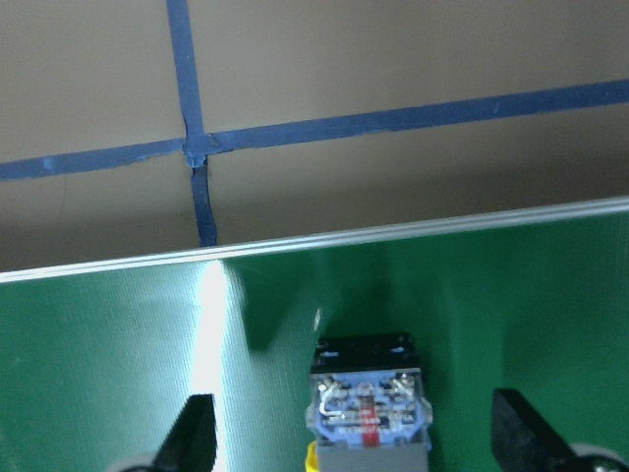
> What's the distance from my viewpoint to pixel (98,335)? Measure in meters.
0.170 m
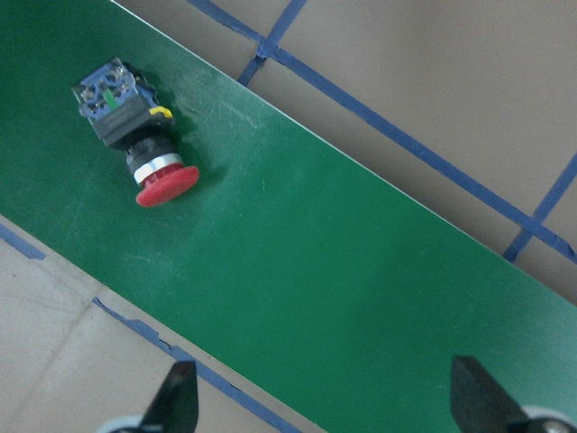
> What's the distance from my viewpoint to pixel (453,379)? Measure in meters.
0.143 m
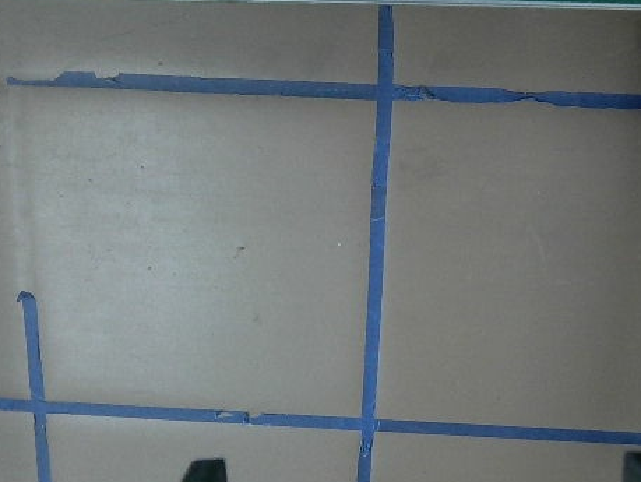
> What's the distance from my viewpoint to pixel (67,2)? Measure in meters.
0.429 m
